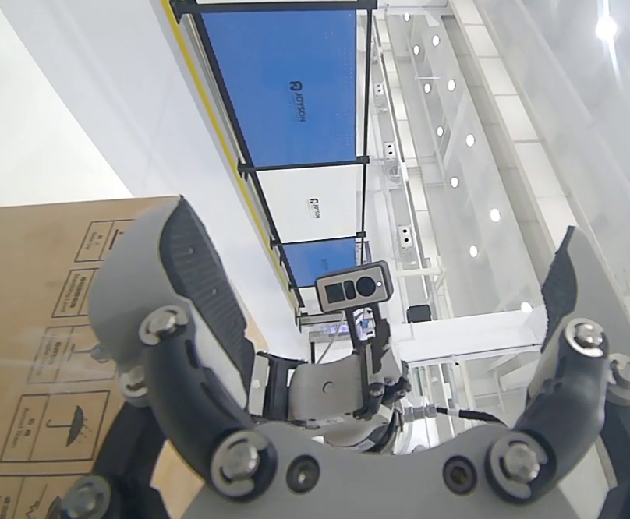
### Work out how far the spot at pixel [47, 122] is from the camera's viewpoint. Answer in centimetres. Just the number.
38.7

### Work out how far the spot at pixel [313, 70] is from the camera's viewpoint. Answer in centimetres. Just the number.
249.1

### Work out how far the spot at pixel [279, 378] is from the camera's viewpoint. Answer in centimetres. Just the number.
28.4

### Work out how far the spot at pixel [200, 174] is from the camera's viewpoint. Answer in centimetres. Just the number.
245.5

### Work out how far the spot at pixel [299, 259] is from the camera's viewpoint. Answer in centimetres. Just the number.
491.8

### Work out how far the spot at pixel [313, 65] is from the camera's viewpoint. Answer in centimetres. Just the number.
245.8

